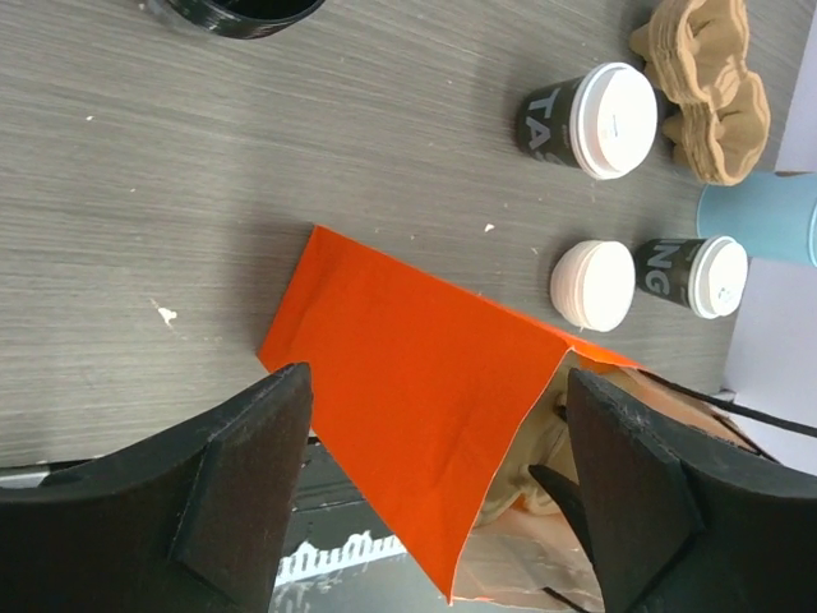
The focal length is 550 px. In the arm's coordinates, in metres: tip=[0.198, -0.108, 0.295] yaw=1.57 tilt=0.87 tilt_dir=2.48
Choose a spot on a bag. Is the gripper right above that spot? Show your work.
Bag: at (429, 370)
Where the gripper would land: (197, 260)
Offset right in the image: about 0.059 m
Offset up in the image: about -0.036 m
Image right, in the arm's axes = (cos(yaw), sin(yaw)) = (cos(1.57), sin(1.57)) = (0.001, 1.000)
Image up, in the arm's axes = (-sin(yaw), cos(yaw)) = (-1.000, 0.001)
Move = offset right * image right + offset up * image up = 0.059 * (0.001, 1.000) + (-0.036) * (-1.000, 0.001) = (0.036, 0.059) m
New position = tip + move = (0.198, -0.108) + (0.036, 0.059) = (0.234, -0.049) m
Distance to move = sqrt(0.036^2 + 0.059^2) = 0.069 m
Lined up (within 0.02 m)? 0.069 >= 0.02, so no
